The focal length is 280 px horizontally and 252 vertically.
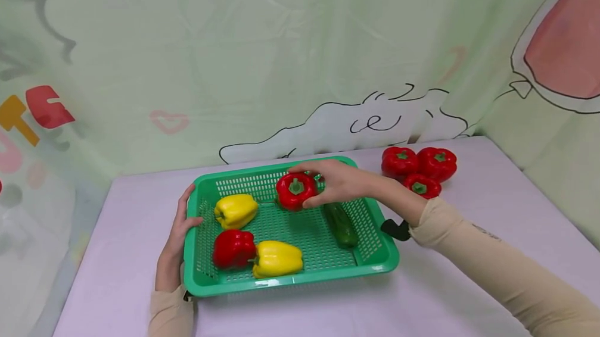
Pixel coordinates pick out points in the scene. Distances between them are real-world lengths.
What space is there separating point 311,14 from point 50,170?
0.576 m

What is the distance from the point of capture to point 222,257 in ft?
1.657

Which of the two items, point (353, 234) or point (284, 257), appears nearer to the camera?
point (284, 257)

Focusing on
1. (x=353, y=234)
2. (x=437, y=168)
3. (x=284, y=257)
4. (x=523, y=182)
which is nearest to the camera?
(x=284, y=257)

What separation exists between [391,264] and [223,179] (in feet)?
1.183

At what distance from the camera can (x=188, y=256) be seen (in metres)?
0.474

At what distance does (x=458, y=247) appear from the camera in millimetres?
378

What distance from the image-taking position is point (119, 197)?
0.692 metres

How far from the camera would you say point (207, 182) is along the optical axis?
0.594 meters

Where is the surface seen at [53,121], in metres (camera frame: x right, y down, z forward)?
(-0.491, -0.102, 0.500)

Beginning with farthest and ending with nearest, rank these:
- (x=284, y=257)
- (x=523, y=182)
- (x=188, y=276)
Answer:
1. (x=523, y=182)
2. (x=284, y=257)
3. (x=188, y=276)

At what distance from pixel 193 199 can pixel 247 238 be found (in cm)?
14.2

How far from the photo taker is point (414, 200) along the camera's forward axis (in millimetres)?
413

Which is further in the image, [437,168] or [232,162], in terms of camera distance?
[232,162]

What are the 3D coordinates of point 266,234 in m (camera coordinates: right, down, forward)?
(-0.072, 0.155, 0.610)

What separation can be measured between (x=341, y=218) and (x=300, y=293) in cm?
17.6

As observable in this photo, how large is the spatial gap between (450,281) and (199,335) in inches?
17.94

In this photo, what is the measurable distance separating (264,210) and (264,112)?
24.0 cm

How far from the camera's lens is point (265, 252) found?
0.512m

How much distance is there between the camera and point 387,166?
2.148 ft

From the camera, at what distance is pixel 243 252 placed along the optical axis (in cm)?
51.1

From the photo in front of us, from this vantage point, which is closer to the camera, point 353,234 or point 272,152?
point 353,234

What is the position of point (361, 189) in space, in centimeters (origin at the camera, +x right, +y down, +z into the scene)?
(8.6, 3.3, 42.6)
